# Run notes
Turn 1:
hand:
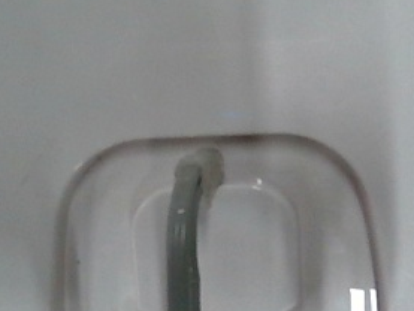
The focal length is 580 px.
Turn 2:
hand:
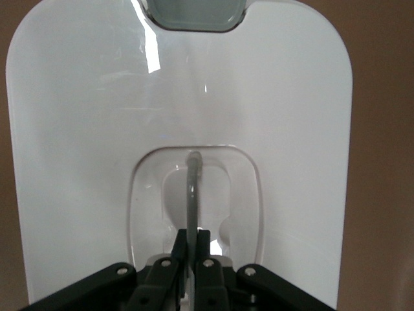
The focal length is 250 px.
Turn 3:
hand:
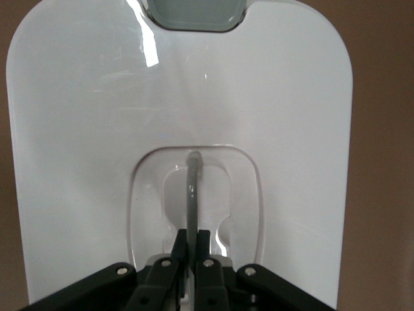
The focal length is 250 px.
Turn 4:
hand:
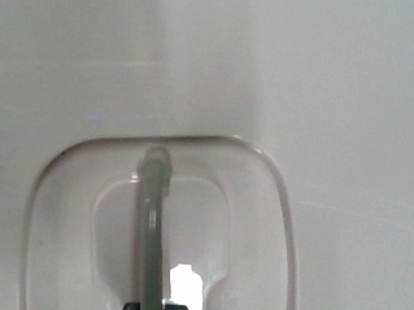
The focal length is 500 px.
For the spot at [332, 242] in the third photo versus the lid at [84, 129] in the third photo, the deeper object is the spot at [332, 242] in the third photo.
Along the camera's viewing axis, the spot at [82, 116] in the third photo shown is 15.7 cm out.
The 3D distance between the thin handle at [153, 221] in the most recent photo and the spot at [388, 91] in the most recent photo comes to 9.1 cm.
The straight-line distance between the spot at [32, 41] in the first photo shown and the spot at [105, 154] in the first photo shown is 3.7 cm.
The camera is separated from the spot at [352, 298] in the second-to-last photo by 47.7 cm.
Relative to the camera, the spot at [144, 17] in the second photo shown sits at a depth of 15.2 cm.
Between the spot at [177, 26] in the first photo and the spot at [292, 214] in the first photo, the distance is 6.0 cm.
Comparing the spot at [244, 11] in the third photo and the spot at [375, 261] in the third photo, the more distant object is the spot at [375, 261] in the third photo.
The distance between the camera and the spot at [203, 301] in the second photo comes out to 8.6 cm.
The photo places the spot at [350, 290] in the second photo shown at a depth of 46.9 cm.
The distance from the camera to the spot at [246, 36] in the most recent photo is 16.4 cm.
